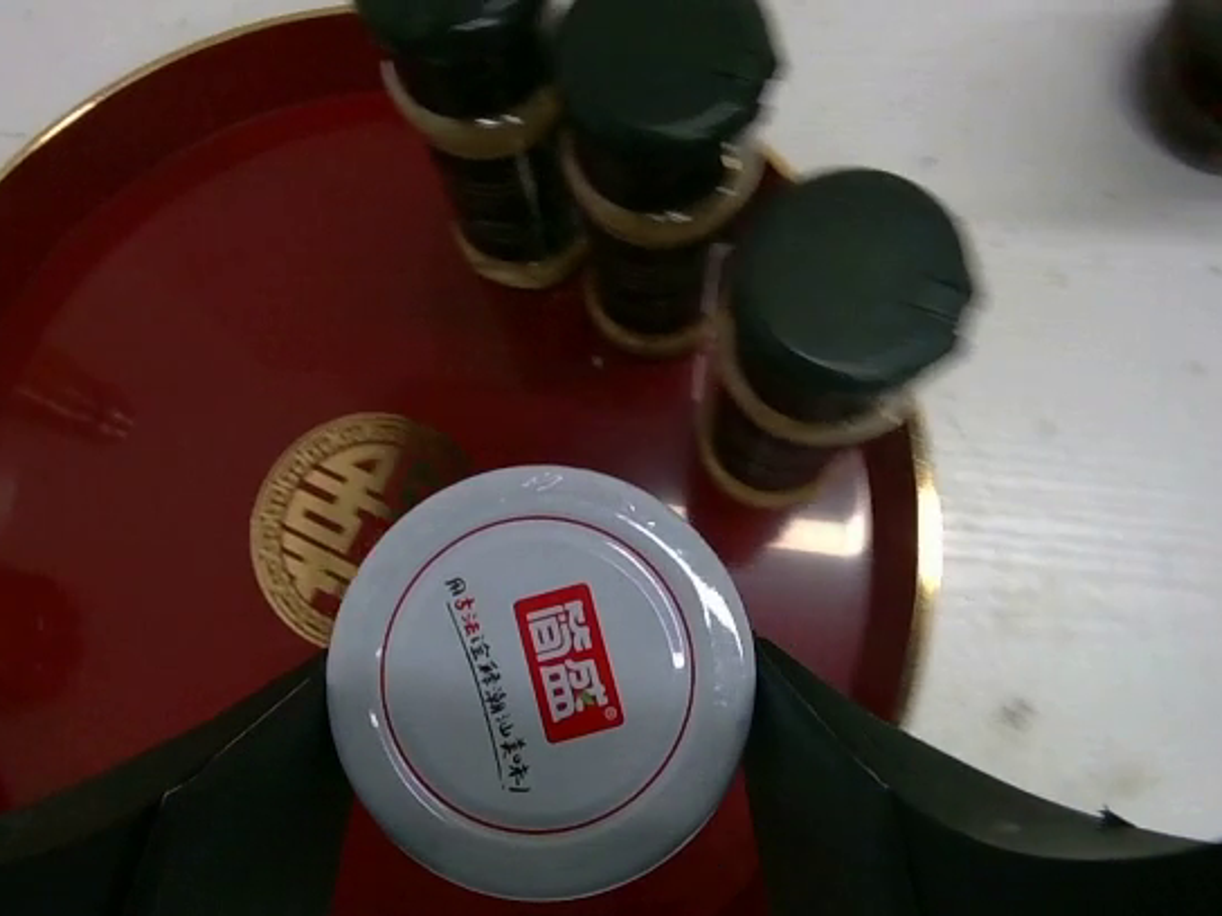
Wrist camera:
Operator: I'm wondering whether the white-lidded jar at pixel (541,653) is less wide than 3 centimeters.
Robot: No.
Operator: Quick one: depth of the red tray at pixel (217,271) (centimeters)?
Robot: That's 27.1 centimeters.
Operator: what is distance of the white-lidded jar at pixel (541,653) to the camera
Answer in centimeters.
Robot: 12.5 centimeters.
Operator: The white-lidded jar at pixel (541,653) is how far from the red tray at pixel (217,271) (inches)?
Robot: Estimated: 8.1 inches.
